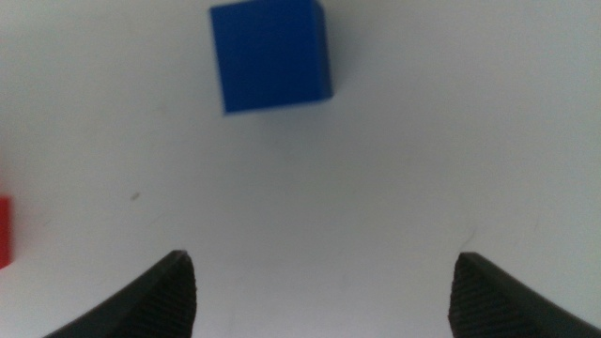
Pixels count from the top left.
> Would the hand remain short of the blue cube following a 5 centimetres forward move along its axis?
yes
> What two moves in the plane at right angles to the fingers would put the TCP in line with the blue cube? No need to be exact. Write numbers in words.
left by two centimetres / up by six centimetres
